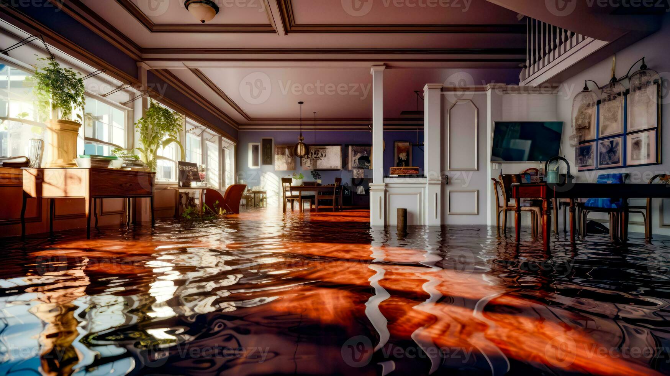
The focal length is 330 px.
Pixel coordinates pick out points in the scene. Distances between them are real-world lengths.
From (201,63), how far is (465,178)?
517 cm

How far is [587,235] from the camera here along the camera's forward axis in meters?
4.20

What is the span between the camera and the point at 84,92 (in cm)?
488

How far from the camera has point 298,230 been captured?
4.65 metres

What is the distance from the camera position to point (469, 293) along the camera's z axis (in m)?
1.74

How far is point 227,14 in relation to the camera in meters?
4.83

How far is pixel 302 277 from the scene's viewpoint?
207cm

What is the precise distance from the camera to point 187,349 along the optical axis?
112cm

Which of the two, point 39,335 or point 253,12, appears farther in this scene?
point 253,12

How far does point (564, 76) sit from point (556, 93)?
17.7 inches

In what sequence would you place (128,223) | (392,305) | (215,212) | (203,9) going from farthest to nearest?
(215,212), (128,223), (203,9), (392,305)

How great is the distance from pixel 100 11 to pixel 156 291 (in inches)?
188

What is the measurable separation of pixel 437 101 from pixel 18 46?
580cm

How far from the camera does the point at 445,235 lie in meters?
4.19

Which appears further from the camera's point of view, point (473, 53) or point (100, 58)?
point (473, 53)

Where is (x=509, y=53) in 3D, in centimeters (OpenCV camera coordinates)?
(306, -236, 572)

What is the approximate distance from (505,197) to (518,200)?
3.56ft

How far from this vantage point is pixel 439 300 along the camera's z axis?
1.61m

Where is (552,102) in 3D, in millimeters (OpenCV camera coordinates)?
(3817, -1498, 5730)

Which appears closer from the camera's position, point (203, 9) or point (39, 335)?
point (39, 335)

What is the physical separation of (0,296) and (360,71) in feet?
21.7

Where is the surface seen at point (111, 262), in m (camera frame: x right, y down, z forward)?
(-1.72, 0.57, 2.51)

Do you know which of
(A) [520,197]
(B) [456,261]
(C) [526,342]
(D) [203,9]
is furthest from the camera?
(D) [203,9]
